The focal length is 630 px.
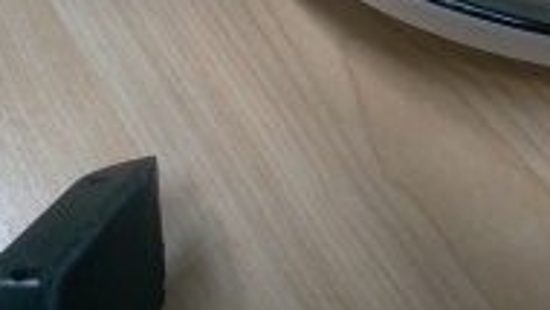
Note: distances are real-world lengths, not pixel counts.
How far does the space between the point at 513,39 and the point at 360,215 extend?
0.127 feet

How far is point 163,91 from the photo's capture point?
12.5cm

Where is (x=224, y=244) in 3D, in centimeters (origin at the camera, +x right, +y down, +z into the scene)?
(-0.8, 1.5, 10.8)

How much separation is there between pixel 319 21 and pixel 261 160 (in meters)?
0.04

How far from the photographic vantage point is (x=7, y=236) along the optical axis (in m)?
0.11

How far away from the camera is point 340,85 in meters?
0.12

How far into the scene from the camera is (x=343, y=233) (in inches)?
4.23

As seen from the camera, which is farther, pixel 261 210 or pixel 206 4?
pixel 206 4

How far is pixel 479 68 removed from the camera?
0.12m

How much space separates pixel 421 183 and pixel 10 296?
0.07 metres

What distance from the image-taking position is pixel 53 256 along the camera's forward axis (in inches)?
2.60

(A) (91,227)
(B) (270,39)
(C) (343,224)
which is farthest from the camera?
(B) (270,39)

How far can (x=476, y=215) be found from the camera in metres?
0.11

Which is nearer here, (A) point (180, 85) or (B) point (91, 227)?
(B) point (91, 227)

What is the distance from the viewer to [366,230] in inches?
4.22

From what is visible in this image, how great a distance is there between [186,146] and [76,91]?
0.086ft

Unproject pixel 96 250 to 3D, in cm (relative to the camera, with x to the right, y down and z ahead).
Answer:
(-2.0, 1.1, 7.1)

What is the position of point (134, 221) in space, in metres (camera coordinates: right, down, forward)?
(-0.018, 0.009, 0.082)

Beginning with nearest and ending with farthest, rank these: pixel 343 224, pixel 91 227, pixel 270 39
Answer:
pixel 91 227 < pixel 343 224 < pixel 270 39

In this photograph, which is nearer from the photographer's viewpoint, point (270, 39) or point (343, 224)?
point (343, 224)

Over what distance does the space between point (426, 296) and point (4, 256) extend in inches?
2.52

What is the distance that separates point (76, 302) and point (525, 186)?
7.9cm

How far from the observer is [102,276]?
73 millimetres
